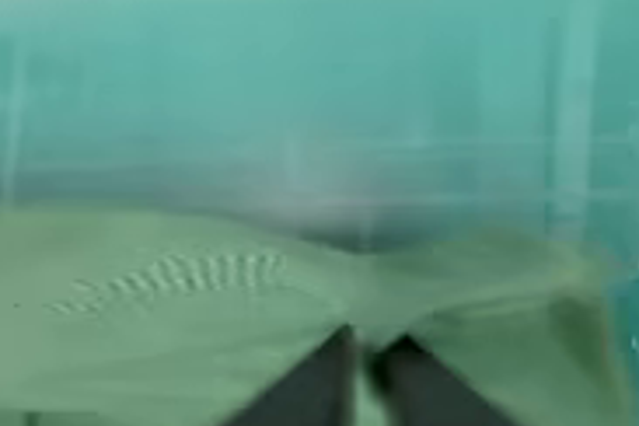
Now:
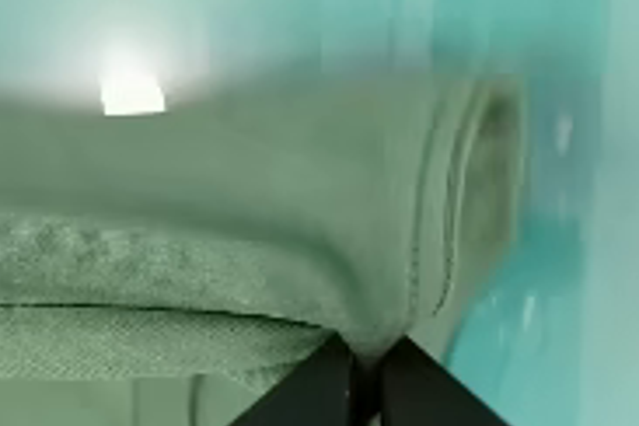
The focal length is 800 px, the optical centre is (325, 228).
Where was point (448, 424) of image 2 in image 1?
on the gripper
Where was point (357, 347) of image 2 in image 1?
on the gripper
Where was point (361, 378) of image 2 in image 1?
on the gripper
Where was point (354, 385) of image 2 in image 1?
on the gripper
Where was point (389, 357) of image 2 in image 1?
on the gripper
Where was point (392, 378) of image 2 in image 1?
on the gripper
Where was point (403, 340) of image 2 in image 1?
on the gripper
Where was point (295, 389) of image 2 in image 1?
on the gripper
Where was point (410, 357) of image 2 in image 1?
on the gripper
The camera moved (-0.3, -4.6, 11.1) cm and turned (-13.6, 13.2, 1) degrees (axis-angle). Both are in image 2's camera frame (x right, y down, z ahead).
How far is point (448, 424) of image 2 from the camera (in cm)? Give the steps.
In image 1: it moves with the camera, so can't triangulate
Depth ≈ 12.1 cm
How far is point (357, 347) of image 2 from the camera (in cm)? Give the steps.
In image 1: it moves with the camera, so can't triangulate
Depth ≈ 15.4 cm
